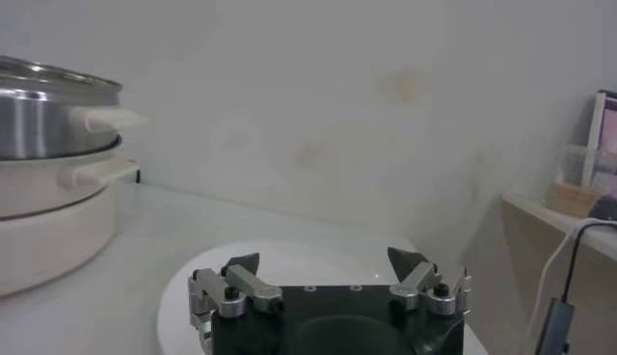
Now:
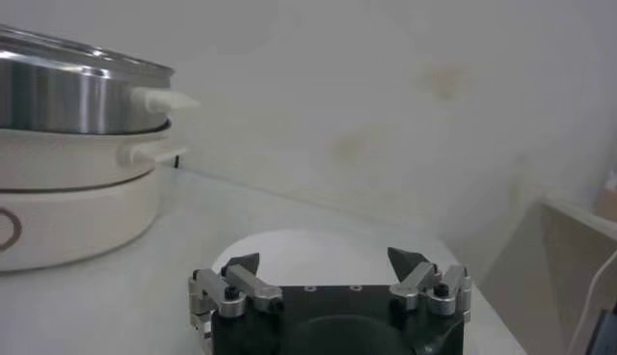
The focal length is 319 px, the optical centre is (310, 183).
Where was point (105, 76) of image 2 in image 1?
[41, 99]
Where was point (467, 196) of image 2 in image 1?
[429, 196]
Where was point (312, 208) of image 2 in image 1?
[279, 217]
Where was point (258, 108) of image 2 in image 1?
[220, 119]
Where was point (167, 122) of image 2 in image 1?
[117, 138]
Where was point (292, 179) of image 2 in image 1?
[258, 189]
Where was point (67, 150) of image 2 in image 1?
[1, 177]
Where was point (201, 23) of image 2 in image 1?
[156, 35]
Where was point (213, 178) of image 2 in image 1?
[177, 192]
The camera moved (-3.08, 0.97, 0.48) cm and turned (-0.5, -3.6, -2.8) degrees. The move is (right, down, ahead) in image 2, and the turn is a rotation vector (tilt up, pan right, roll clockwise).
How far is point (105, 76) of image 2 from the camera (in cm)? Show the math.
Match in image 1: (41, 99)
Lens distortion: small
Without the rotation = (41, 99) rotated by (0.5, 3.6, 2.8) degrees = (77, 88)
Parallax in x = 77 - 105 = -28 px
Pixels from centre = 77 - 310 = -233 px
Depth = (focal length * move right - pixels from centre * move ahead) / parallax = (319 * (-3.08) - (-233) * 0.48) / (-28) = (-982.52 - (-111.84)) / (-28) = -870.68 / (-28) = 31.1 cm
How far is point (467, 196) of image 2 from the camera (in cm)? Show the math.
Match in image 1: (429, 196)
Lens distortion: small
Without the rotation = (429, 196) rotated by (0.5, 3.6, 2.8) degrees = (452, 200)
Parallax in x = 452 - 467 = -15 px
Pixels from centre = 452 - 310 = 142 px
Depth = (focal length * move right - pixels from centre * move ahead) / parallax = (319 * (-3.08) - 142 * 0.48) / (-15) = (-982.52 - 68.16) / (-15) = -1050.68 / (-15) = 70.0 cm
